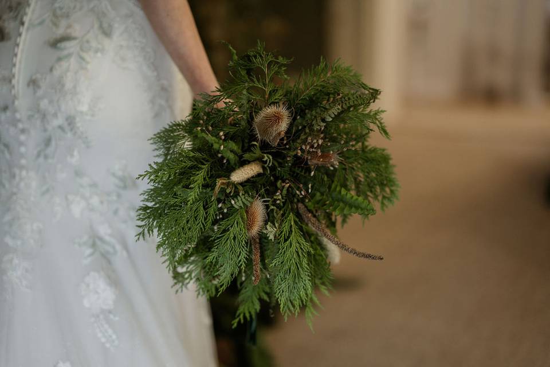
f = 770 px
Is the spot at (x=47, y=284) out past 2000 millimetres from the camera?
Nope
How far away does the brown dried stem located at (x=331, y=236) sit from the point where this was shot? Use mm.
~957 millimetres
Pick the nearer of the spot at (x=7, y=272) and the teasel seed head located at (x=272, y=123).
The teasel seed head located at (x=272, y=123)
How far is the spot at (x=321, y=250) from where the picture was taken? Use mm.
~1043 millimetres
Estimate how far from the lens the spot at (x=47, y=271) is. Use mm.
~1099 millimetres
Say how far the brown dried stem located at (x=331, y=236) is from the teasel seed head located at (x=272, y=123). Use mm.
~159 millimetres
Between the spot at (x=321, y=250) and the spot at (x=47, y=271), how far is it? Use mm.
~395 millimetres
